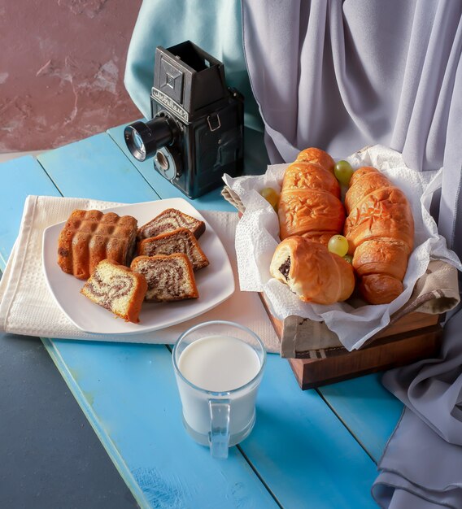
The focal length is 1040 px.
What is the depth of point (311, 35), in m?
1.010
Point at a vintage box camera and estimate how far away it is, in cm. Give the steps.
Position in the image: (190, 122)
Edges: (184, 42), (197, 195)
Apparent size = sqrt((197 - 184)**2 + (195 - 42)**2) = 154 px
Real size ~ 15.5 cm
Distance = focal length * real size / apparent size = 1040 * 15.5 / 154 = 104.7 cm
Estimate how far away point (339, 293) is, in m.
0.872
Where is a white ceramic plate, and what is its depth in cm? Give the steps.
Position in the image: (150, 312)
Edges: (51, 291), (230, 268)
Apparent size = sqrt((230 - 51)**2 + (291 - 268)**2) = 180 px
Real size ~ 16.7 cm
Distance = focal length * real size / apparent size = 1040 * 16.7 / 180 = 96.5 cm
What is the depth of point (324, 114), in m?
1.081
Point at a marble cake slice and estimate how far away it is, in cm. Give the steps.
Position in the image: (175, 246)
Edges: (138, 242), (203, 252)
Apparent size = sqrt((203 - 138)**2 + (252 - 242)**2) = 66 px
Real size ~ 6.3 cm
Distance = focal length * real size / apparent size = 1040 * 6.3 / 66 = 99.3 cm
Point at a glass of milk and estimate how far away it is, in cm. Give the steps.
Position in the image: (218, 382)
Edges: (218, 457), (220, 320)
Apparent size = sqrt((220 - 218)**2 + (457 - 320)**2) = 137 px
Real size ~ 11.3 cm
Distance = focal length * real size / apparent size = 1040 * 11.3 / 137 = 85.8 cm
